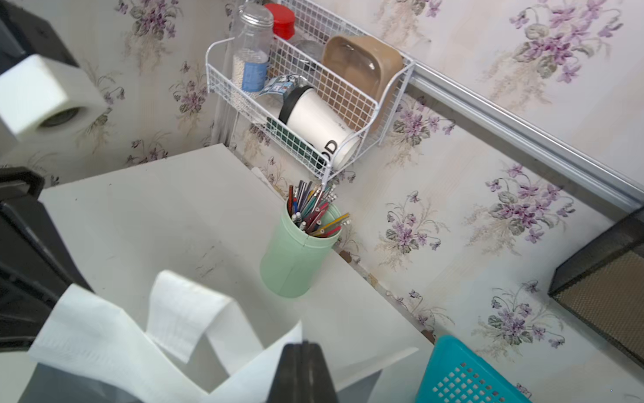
i need the depth for the spot at (293, 262)
(in centimetres) Round it. 48 centimetres
At what distance from the camera does the spot at (428, 276) appear in centimetres? Round it. 63 centimetres
Range to the spot at (110, 181) in centimetres? Round it. 55 centimetres
Does the spot at (619, 285) lie beyond 30 centimetres of the camera? Yes
Which is nearer to us in this shot, the spot at (436, 231) or the spot at (330, 229)? The spot at (330, 229)
Looking at this photo, what's the depth of the spot at (533, 301) in centimetres? Round it. 54 centimetres
